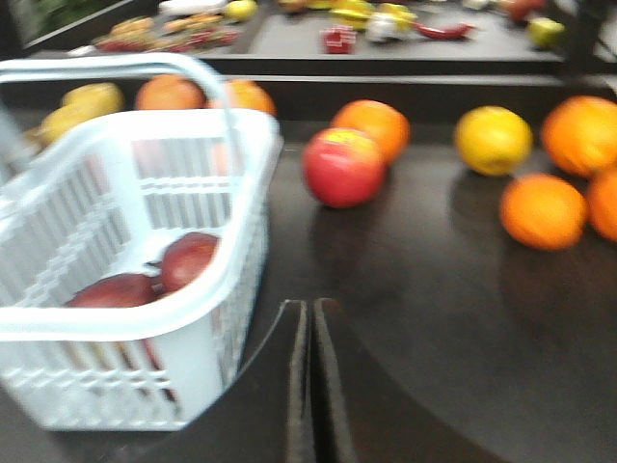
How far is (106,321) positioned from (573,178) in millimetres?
576

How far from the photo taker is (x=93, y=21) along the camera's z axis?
4.112 feet

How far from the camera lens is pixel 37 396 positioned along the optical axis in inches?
13.67

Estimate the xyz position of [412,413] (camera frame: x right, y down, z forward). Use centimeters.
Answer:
(1.5, 2.9, 7.2)

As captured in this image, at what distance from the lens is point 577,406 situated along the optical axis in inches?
14.36

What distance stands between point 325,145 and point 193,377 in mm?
327

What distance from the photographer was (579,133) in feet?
1.882

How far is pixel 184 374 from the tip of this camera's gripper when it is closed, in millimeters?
228

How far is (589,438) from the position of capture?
13.54 inches

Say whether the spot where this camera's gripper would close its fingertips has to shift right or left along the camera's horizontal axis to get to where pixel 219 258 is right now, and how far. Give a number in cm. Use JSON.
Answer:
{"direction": "left", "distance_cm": 5.3}

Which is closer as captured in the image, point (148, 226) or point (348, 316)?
point (348, 316)

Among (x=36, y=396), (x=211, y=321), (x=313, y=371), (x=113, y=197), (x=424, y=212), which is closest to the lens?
(x=313, y=371)

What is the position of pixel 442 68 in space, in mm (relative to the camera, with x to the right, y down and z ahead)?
(233, -262, 828)

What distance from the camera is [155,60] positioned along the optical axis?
0.298m

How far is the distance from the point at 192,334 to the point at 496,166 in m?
0.455

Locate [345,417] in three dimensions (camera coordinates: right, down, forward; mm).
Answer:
(5, 29, 70)

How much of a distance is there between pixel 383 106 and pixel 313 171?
0.526 ft

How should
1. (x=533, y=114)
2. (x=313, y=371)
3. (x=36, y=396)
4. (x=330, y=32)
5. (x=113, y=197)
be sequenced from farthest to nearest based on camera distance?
1. (x=330, y=32)
2. (x=533, y=114)
3. (x=113, y=197)
4. (x=36, y=396)
5. (x=313, y=371)

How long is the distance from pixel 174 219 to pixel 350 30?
2.182ft

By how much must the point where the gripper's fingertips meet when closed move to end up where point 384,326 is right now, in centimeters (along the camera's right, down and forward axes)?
(7.0, 6.7, 31.7)

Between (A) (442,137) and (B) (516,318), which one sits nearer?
(B) (516,318)

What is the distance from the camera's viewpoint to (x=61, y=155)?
0.432 m

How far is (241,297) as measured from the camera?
0.392 meters

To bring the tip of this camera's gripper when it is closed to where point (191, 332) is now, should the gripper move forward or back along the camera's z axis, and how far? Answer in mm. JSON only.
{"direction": "forward", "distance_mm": 175}

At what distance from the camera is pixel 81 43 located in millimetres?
1219

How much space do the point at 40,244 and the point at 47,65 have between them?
0.157 meters

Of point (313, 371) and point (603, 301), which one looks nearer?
point (313, 371)
